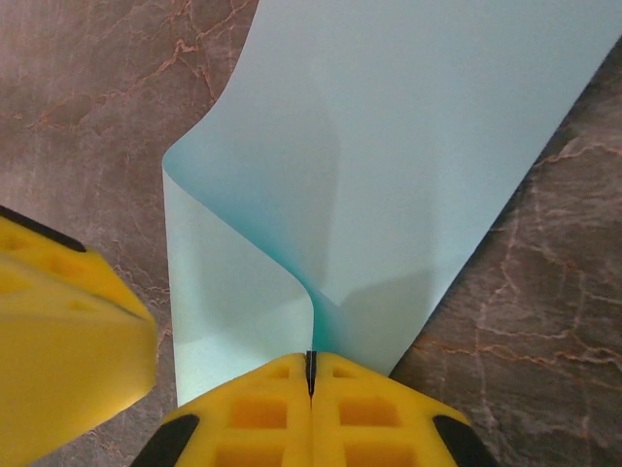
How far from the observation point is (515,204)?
0.075 m

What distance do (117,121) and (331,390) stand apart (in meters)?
0.152

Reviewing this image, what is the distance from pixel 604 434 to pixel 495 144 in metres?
0.055

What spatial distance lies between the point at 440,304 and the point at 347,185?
1.40 inches

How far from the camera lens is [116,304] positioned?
7.4cm

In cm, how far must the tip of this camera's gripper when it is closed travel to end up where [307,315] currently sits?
1.4

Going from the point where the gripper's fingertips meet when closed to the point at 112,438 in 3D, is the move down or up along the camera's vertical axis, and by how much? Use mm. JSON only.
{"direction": "down", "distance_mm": 47}

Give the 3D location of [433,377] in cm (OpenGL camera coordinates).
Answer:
(2.5, -3.1, -8.1)

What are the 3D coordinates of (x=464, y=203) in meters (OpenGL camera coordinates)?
(0.031, 0.006, -0.079)

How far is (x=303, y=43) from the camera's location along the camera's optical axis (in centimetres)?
10.9

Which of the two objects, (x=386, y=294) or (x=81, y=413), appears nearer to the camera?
(x=81, y=413)

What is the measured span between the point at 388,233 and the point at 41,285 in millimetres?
70

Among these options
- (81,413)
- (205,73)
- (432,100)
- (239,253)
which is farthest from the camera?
(205,73)

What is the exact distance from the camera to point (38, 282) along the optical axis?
6.9 centimetres

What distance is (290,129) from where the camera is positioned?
107mm

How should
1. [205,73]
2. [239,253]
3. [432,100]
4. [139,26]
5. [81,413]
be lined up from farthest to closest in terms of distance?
[139,26] > [205,73] > [239,253] > [432,100] > [81,413]

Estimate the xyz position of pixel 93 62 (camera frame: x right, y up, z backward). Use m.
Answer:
(-0.108, 0.082, -0.184)

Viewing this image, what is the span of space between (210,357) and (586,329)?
0.093m

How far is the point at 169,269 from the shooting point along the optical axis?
5.18 inches

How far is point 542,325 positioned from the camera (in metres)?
0.070

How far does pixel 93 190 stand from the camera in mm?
173

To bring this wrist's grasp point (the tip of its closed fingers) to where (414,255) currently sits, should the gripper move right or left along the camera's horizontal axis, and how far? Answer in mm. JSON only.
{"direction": "right", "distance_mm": 22}

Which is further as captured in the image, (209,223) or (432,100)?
(209,223)

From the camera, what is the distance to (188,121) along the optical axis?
0.137m

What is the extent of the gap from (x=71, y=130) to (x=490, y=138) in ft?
0.654

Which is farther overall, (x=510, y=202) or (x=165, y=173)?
(x=165, y=173)

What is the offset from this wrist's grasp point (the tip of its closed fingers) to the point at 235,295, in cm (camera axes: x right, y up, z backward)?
(-2.3, 1.7, -1.5)
